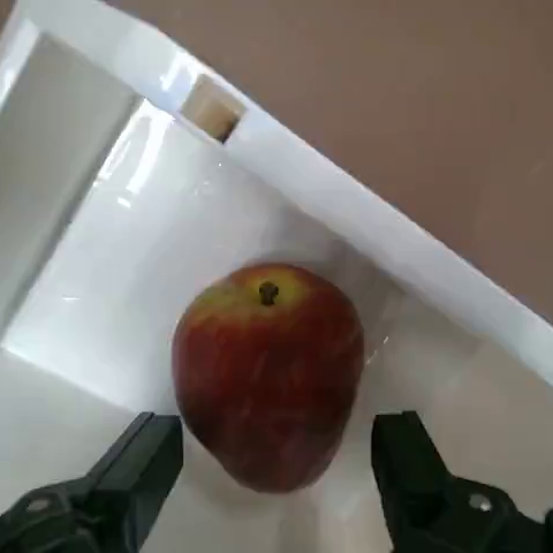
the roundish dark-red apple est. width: 6.8 cm
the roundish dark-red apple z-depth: 14.0 cm
